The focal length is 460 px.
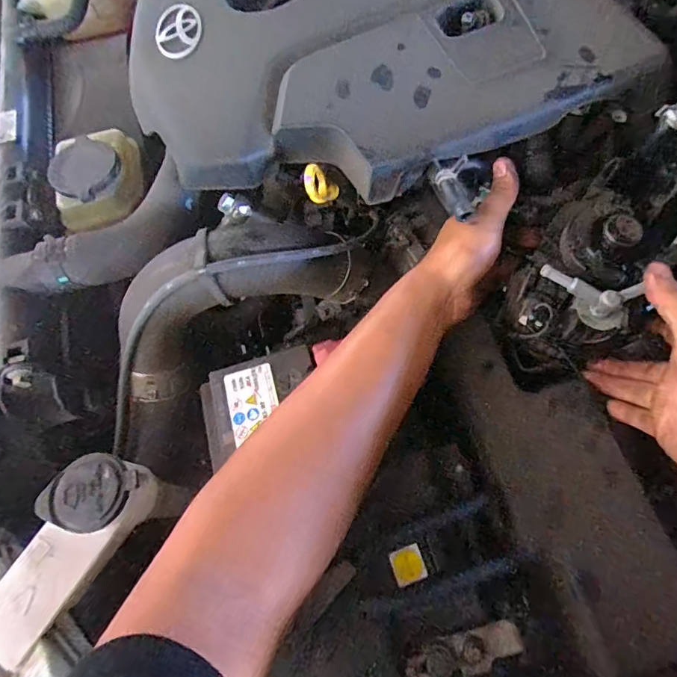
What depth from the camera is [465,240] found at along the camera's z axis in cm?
34.6

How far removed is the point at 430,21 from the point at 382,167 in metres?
0.155

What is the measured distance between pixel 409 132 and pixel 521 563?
339 millimetres

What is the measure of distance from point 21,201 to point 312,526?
16.07 inches

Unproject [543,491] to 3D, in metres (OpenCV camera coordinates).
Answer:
(0.158, 0.116, 0.357)

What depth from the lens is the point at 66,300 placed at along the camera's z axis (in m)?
0.431

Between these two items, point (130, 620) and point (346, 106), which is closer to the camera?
point (130, 620)

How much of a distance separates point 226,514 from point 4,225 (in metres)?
0.371

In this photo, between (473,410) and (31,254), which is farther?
(31,254)

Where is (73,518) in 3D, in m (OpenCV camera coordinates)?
(-0.183, 0.124, 0.344)

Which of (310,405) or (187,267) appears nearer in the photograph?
(310,405)

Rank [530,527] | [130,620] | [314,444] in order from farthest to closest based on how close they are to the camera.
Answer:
[530,527]
[314,444]
[130,620]

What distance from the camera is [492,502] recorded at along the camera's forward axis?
359 mm

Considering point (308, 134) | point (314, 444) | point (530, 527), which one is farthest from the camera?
point (308, 134)

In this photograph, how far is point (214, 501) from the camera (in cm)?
26.9

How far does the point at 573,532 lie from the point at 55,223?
1.749 ft

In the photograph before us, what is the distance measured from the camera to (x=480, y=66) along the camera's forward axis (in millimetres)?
366

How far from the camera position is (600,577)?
33.2 centimetres

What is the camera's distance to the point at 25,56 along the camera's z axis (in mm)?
531

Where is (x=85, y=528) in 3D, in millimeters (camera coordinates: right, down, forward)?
(-175, 131, 343)

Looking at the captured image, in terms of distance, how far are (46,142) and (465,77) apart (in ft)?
1.526

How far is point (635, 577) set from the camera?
0.325 m

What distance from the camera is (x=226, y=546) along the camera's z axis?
255mm
